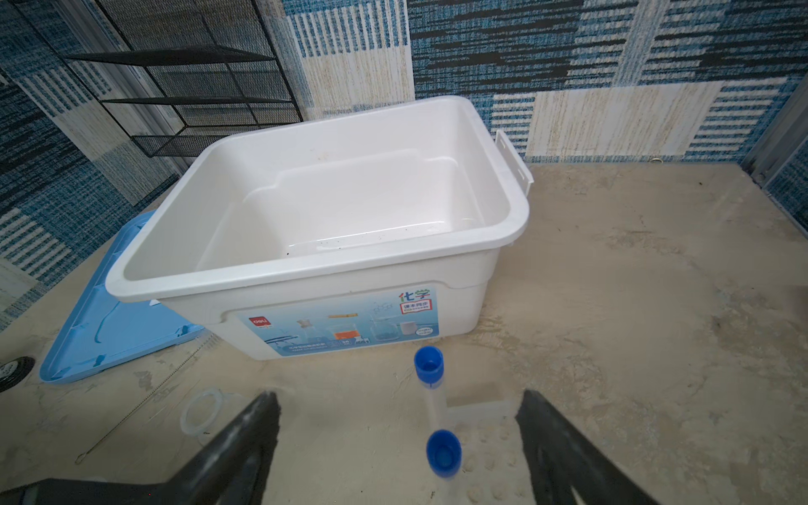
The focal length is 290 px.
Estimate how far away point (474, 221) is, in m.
0.310
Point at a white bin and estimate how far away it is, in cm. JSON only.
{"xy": [326, 234], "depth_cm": 45.4}
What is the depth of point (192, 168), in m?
0.320
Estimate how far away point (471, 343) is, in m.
0.322
